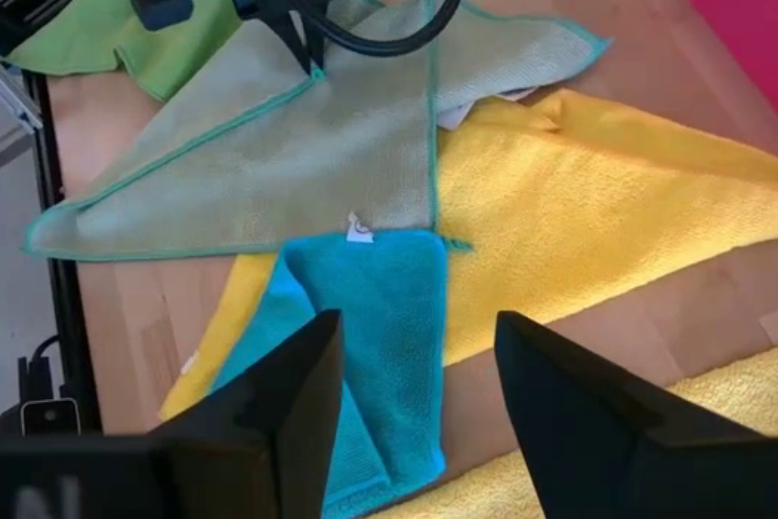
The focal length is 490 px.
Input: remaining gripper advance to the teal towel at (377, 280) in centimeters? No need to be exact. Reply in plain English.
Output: It's 21 cm.
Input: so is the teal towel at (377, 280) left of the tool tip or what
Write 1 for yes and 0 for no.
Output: 1
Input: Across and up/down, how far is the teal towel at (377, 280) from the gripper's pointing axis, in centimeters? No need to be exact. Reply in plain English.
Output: It's 1 cm left and 8 cm down in the gripper's frame.
